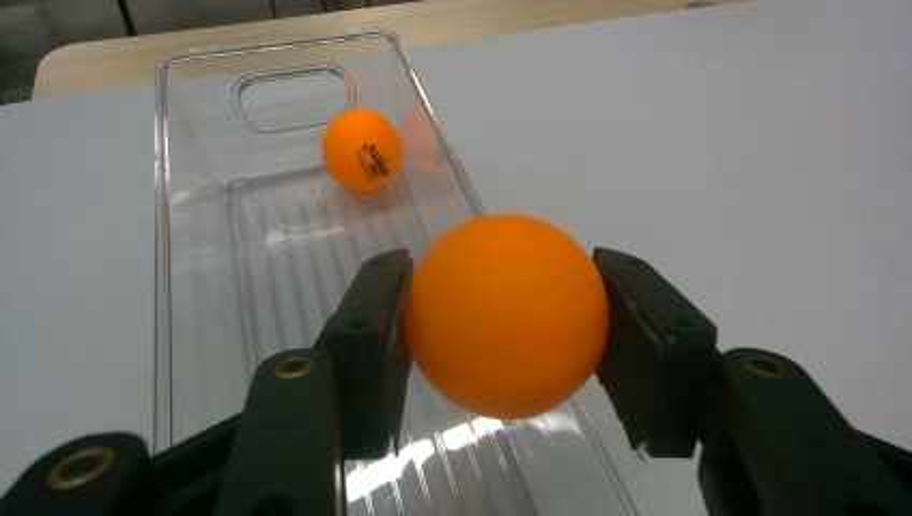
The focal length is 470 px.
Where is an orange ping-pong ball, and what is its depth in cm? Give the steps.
Pixel: (362, 142)
Endpoints: (362, 110), (362, 190)
Size in the image = 190 − 110 = 80 px
Actual size ≈ 3.8 cm
Distance from the camera = focal length × actual size / size in the image = 470 × 3.8 / 80 = 22.3 cm
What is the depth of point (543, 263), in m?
0.070
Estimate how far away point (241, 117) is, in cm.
22.1
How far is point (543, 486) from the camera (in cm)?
17.1
